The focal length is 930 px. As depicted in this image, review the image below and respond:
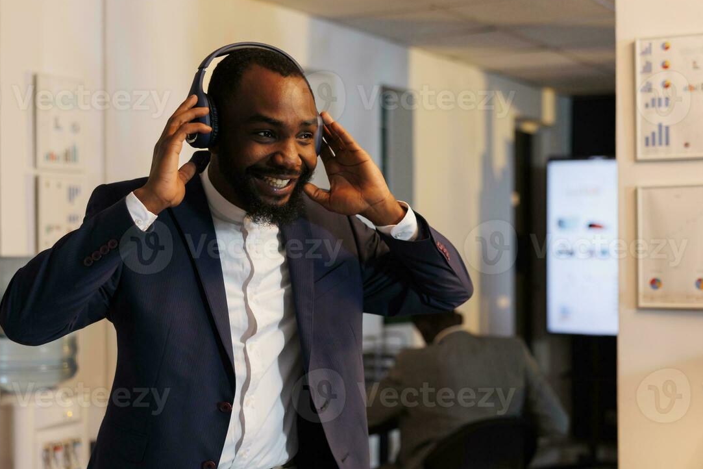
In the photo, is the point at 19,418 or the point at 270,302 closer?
the point at 270,302

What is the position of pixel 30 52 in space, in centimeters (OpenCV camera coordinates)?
(-122, -69, 359)

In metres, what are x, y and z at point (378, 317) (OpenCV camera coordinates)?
(0.15, 0.48, 5.41)

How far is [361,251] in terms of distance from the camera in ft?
6.61

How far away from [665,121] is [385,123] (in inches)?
115

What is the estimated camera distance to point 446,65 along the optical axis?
6098mm

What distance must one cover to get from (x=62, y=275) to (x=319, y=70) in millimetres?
3489

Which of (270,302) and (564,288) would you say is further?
(564,288)

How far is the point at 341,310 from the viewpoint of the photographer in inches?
75.2

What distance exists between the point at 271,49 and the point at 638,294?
143cm

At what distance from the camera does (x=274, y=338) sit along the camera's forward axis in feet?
6.05

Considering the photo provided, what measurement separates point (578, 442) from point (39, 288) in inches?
252

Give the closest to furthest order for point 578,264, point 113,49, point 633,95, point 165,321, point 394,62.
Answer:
point 165,321 → point 633,95 → point 113,49 → point 394,62 → point 578,264

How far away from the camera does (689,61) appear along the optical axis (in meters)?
2.63

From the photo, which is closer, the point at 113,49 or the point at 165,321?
the point at 165,321

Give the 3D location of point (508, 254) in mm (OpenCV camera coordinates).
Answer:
(1172, 153, 6949)

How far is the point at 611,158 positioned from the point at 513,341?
284 cm

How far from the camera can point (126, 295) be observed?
172 cm

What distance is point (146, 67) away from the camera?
4.04m

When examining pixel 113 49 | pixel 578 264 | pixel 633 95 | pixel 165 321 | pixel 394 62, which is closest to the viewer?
pixel 165 321

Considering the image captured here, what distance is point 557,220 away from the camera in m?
6.85

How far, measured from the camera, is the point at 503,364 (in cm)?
429

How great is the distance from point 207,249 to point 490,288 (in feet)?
16.5
